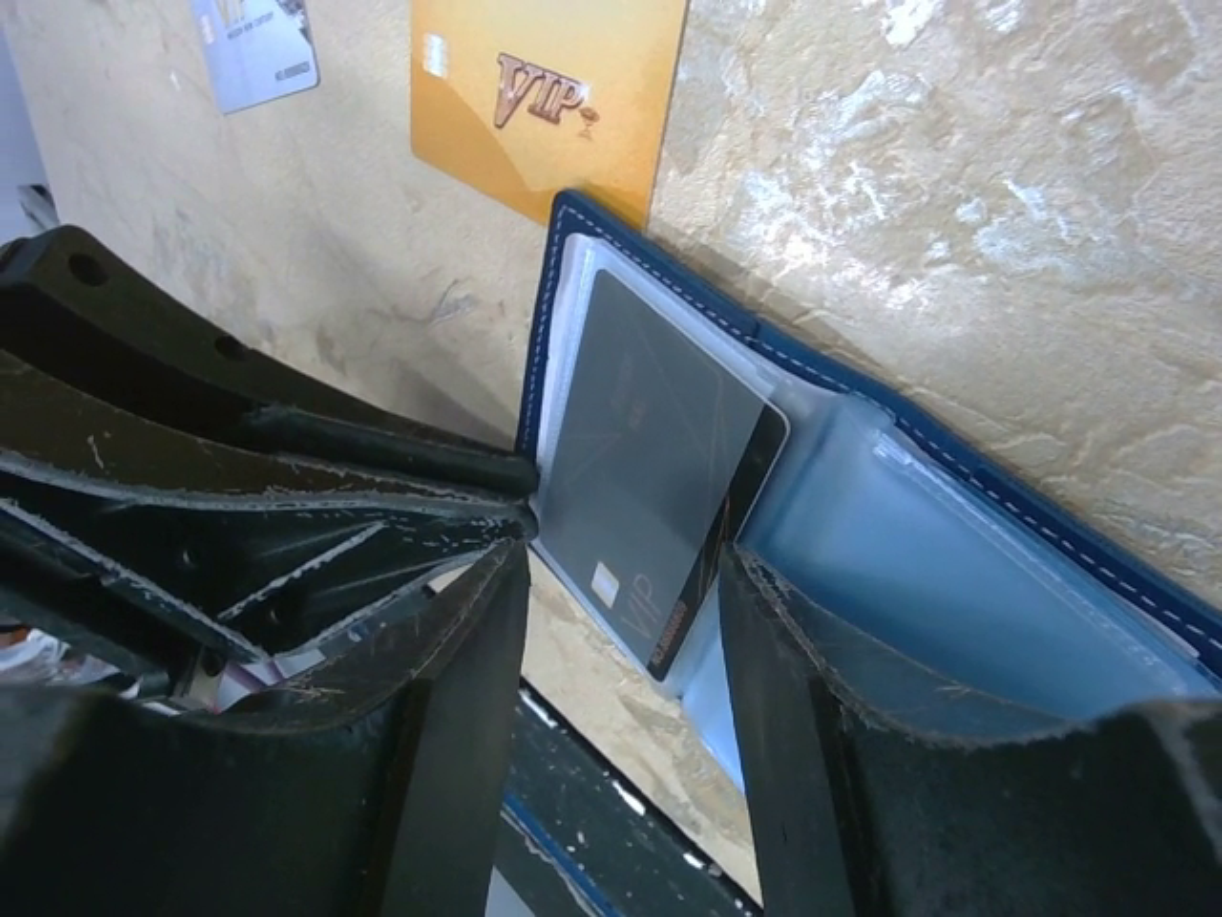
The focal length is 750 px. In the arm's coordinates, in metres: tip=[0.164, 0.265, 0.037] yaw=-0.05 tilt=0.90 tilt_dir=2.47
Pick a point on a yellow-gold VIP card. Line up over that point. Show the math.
Yellow-gold VIP card: at (541, 96)
Spot straight below the gripper: (676, 532)
Gap right in the image ≈ -0.044 m
Gap up in the image ≈ 0.086 m
Image right, in the arm's axes = (cos(yaw), sin(yaw)) = (cos(-0.05), sin(-0.05)) = (0.999, -0.050)
Image up, in the arm's axes = (-sin(yaw), cos(yaw)) = (0.050, 0.999)
Move = gap right × image right + gap up × image up = -0.044 × (0.999, -0.050) + 0.086 × (0.050, 0.999) = (-0.040, 0.088) m
New position = tip + move = (0.164, 0.265) + (-0.040, 0.088) = (0.124, 0.353) m
Distance to move = √((-0.040)² + 0.088²) = 0.097 m
Lined up already (within 0.02 m)? 0.097 ≥ 0.02, so no
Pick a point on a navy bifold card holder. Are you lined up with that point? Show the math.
Navy bifold card holder: at (684, 430)
Spot straight below the gripper: (676, 532)
Gap right in the image ≈ 0.003 m
Gap up in the image ≈ 0.024 m
Image right, in the arm's axes = (cos(yaw), sin(yaw)) = (cos(-0.05), sin(-0.05)) = (0.999, -0.050)
Image up, in the arm's axes = (-sin(yaw), cos(yaw)) = (0.050, 0.999)
Move = gap right × image right + gap up × image up = 0.003 × (0.999, -0.050) + 0.024 × (0.050, 0.999) = (0.004, 0.024) m
New position = tip + move = (0.164, 0.265) + (0.004, 0.024) = (0.168, 0.289) m
Distance to move = √(0.004² + 0.024²) = 0.024 m
Lined up (within 0.02 m)? 0.024 ≥ 0.02, so no
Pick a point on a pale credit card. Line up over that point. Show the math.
Pale credit card: at (256, 39)
Spot straight below the gripper: (676, 532)
Gap right in the image ≈ -0.183 m
Gap up in the image ≈ 0.110 m
Image right, in the arm's axes = (cos(yaw), sin(yaw)) = (cos(-0.05), sin(-0.05)) = (0.999, -0.050)
Image up, in the arm's axes = (-sin(yaw), cos(yaw)) = (0.050, 0.999)
Move = gap right × image right + gap up × image up = -0.183 × (0.999, -0.050) + 0.110 × (0.050, 0.999) = (-0.177, 0.119) m
New position = tip + move = (0.164, 0.265) + (-0.177, 0.119) = (-0.013, 0.384) m
Distance to move = √((-0.177)² + 0.119²) = 0.213 m
Lined up already (within 0.02 m)? 0.213 ≥ 0.02, so no
